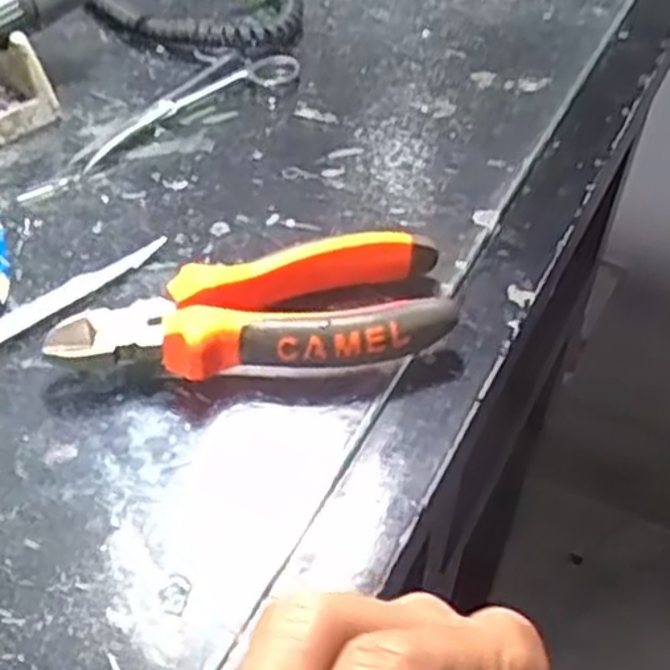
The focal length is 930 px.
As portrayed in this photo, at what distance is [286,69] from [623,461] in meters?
0.747

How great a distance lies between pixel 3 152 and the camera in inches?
17.84

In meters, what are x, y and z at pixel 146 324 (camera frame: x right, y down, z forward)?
(-0.072, -0.004, 0.347)

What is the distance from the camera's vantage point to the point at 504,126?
470 mm

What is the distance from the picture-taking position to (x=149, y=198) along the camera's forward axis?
1.408ft

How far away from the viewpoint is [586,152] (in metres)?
0.460

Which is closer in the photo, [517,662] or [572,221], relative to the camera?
[517,662]

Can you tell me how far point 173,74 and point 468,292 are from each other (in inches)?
8.59

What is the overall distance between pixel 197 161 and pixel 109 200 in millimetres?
49

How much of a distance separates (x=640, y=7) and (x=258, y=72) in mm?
218

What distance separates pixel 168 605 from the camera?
0.288 meters

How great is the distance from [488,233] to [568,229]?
37mm

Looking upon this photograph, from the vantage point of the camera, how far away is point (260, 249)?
41.0 centimetres

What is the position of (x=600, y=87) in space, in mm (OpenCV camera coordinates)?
(132, -124, 497)

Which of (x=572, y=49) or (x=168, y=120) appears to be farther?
(x=572, y=49)

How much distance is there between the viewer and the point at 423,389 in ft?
1.169

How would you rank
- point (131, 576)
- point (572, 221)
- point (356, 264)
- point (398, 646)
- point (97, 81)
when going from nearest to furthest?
point (398, 646)
point (131, 576)
point (356, 264)
point (572, 221)
point (97, 81)

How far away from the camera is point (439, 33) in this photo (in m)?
0.528

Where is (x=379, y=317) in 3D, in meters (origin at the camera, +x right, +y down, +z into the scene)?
(0.016, -0.006, 0.347)

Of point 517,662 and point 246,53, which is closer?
point 517,662

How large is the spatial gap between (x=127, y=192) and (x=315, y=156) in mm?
91

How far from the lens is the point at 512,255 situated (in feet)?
1.343

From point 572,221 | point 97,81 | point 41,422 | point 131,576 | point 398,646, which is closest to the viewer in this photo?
point 398,646
